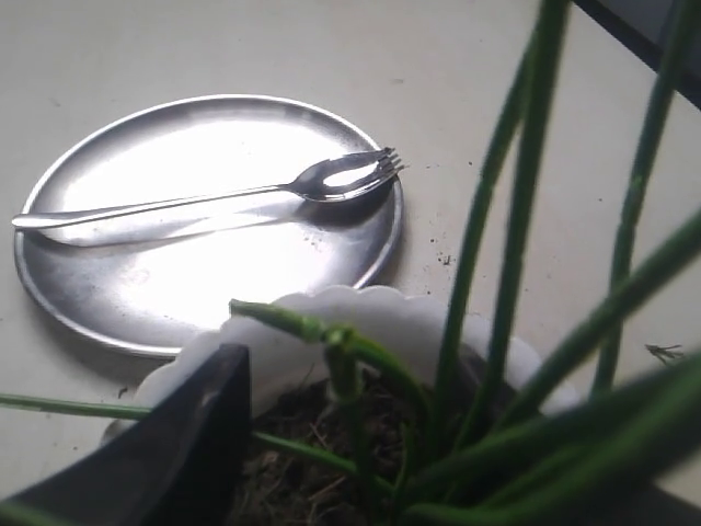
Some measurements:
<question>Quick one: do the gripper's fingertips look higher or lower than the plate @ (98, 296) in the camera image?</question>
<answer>Lower.</answer>
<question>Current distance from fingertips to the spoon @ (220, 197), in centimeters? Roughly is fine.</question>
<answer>Approximately 23 centimeters.</answer>
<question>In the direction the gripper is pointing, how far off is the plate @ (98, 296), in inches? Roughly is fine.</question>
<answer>Approximately 6 inches.</answer>
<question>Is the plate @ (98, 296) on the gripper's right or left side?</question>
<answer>Left.</answer>
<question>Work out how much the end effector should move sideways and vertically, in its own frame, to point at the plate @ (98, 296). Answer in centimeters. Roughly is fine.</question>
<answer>12 centimeters to the left / 5 centimeters down.</answer>
